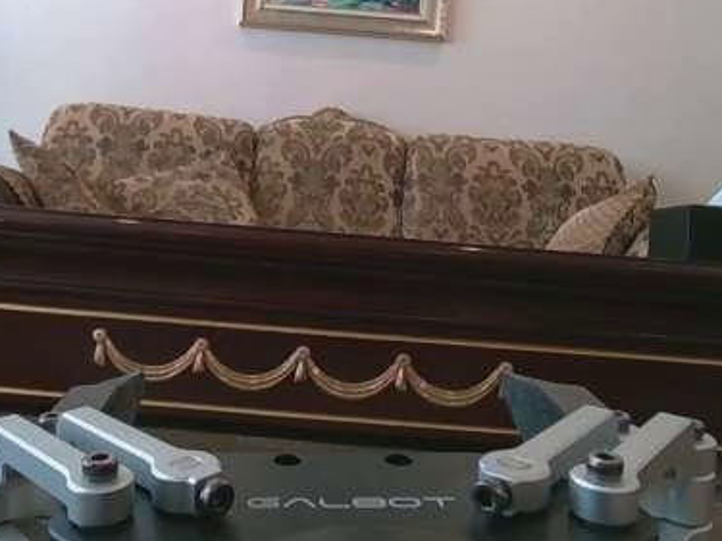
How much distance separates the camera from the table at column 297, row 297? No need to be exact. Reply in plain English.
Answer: 82cm.
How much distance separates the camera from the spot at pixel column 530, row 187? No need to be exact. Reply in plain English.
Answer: 264cm.
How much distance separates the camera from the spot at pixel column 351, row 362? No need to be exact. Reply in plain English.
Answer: 83cm.
